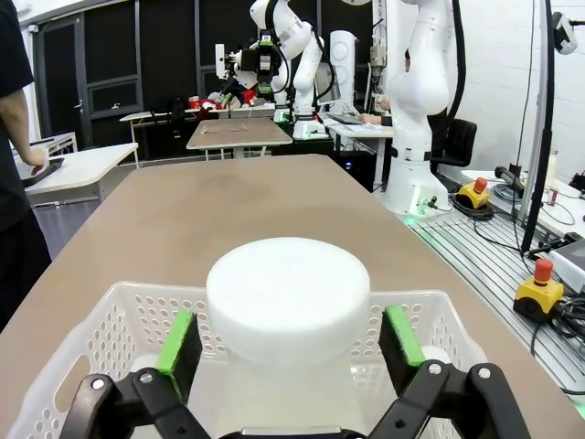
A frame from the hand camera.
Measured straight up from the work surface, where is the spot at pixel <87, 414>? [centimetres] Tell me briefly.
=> It's 16 cm up.
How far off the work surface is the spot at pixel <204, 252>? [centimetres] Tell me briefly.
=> It's 0 cm up.
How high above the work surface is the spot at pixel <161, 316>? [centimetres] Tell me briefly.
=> It's 4 cm up.
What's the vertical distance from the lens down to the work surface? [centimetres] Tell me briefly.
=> It's 23 cm up.
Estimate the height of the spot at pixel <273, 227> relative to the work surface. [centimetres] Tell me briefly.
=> Its height is 0 cm.
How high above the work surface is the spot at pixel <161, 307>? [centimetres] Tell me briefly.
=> Its height is 5 cm.
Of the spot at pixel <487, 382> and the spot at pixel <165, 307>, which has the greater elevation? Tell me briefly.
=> The spot at pixel <487, 382> is higher.
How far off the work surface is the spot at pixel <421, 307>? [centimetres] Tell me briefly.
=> Its height is 6 cm.
